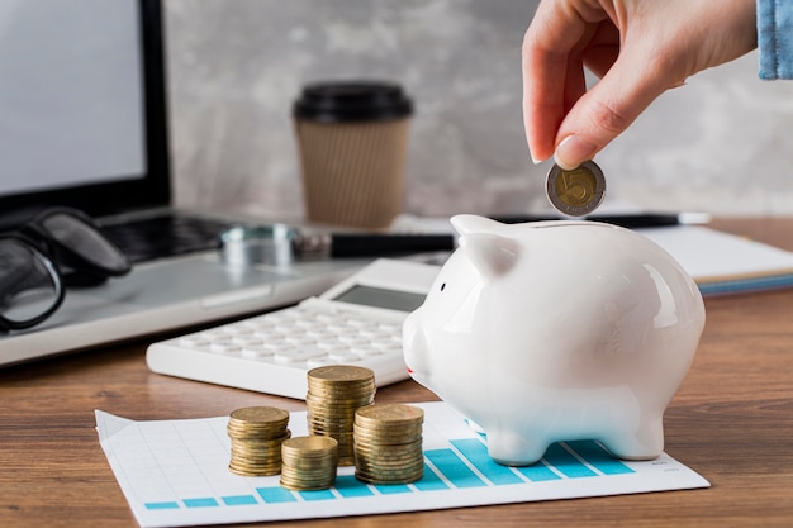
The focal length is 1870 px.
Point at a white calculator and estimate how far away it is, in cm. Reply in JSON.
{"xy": [308, 334], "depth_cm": 91.8}
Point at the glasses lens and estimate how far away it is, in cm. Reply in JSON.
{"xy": [85, 242], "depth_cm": 99.9}
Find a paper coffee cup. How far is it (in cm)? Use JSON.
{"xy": [352, 152], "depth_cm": 126.9}
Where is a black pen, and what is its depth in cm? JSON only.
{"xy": [622, 218], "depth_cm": 119.4}
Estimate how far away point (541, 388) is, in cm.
76.3
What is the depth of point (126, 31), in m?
1.229
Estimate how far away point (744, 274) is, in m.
1.078
